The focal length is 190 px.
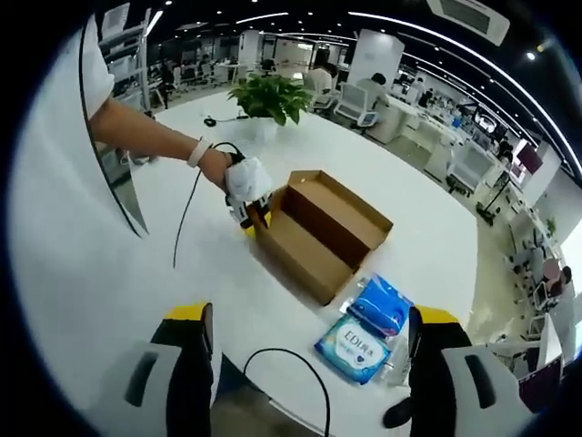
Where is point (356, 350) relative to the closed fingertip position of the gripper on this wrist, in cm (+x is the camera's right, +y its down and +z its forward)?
(9.0, 19.4, 17.1)

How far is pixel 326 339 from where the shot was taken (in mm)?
328

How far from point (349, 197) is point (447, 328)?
546 mm

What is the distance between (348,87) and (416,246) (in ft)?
8.57

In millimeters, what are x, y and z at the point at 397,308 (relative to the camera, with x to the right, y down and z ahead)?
(212, 195, 363)

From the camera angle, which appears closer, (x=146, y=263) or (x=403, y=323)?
(x=403, y=323)

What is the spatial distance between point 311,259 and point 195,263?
30.5 cm

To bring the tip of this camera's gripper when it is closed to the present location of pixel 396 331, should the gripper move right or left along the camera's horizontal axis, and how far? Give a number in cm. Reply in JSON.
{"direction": "right", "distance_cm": 19.2}

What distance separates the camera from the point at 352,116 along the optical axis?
244.2 cm

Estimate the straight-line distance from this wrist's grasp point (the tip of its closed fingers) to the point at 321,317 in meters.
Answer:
0.32

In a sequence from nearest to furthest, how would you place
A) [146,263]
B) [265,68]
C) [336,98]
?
1. [146,263]
2. [336,98]
3. [265,68]

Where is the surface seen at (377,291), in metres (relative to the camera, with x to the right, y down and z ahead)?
(0.166, 0.157, 0.387)

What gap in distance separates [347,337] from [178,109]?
1817mm

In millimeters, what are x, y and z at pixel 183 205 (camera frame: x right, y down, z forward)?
(-394, -54, 538)

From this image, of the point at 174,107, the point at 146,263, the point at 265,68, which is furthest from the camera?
the point at 265,68

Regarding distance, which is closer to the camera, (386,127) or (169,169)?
(169,169)

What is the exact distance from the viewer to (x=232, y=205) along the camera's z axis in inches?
14.75

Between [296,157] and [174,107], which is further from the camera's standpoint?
[174,107]

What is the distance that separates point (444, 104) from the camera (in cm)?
343.9

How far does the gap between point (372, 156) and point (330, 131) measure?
0.30 meters

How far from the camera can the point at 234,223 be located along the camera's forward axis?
1.729 ft

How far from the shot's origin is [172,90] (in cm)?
348.0

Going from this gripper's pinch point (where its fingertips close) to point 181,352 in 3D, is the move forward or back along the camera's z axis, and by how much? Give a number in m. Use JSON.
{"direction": "back", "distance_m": 0.075}

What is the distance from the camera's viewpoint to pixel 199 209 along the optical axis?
538mm

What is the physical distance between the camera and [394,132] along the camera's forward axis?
9.754 ft

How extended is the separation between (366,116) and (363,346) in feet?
9.29

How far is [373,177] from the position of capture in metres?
0.79
